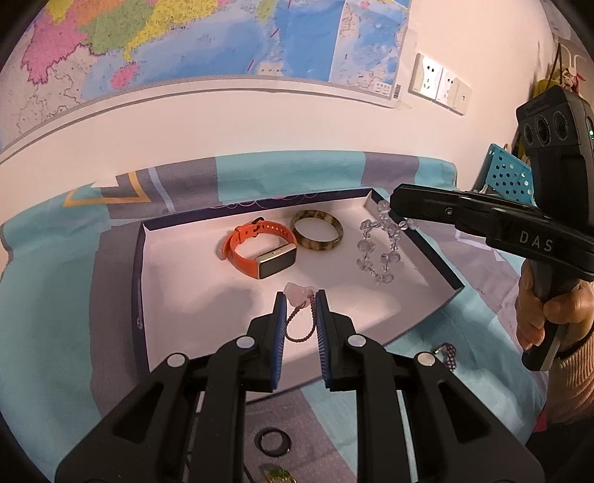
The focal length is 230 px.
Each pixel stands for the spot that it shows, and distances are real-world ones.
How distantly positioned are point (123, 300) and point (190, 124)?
220 millimetres

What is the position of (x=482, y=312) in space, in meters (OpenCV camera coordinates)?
(0.232, 0.092, 0.209)

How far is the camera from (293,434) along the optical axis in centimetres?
11.5

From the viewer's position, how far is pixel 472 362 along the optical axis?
0.161 m

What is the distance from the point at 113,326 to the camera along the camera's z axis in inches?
5.47

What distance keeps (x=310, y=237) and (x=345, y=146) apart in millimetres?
204

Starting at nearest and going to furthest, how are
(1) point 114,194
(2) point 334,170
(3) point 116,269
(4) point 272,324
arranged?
(4) point 272,324 < (3) point 116,269 < (1) point 114,194 < (2) point 334,170

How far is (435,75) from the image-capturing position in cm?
31.2

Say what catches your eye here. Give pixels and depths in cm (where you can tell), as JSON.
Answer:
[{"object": "black ring", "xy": [274, 441]}, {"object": "pale pink stone charm", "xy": [297, 290], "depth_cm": 12.7}, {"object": "clear crystal bead bracelet", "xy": [375, 253]}, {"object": "orange-strapped smartwatch", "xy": [260, 251]}, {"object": "mottled brown-yellow bangle", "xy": [316, 233]}]

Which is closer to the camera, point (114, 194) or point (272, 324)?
point (272, 324)

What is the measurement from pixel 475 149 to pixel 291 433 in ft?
2.829

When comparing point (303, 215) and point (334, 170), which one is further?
point (334, 170)

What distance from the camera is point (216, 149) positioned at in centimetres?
28.2

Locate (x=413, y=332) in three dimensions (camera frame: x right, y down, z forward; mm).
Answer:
(109, 89, 186)

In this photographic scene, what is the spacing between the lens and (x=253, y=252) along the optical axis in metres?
0.229

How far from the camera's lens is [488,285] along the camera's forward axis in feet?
0.799

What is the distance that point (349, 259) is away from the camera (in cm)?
24.3

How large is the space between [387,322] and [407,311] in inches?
1.14
